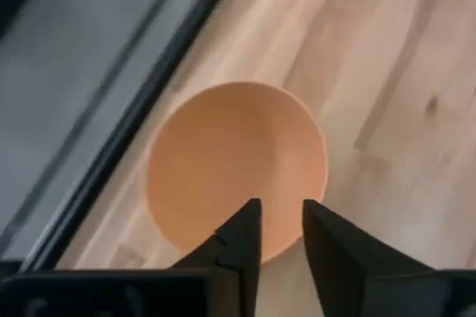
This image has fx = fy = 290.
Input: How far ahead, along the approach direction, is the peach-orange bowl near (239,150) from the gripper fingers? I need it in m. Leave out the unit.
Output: 0.18
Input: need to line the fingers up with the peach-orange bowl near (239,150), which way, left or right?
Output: left
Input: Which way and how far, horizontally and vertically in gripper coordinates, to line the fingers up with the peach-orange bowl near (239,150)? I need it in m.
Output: left by 0.03 / down by 0.03
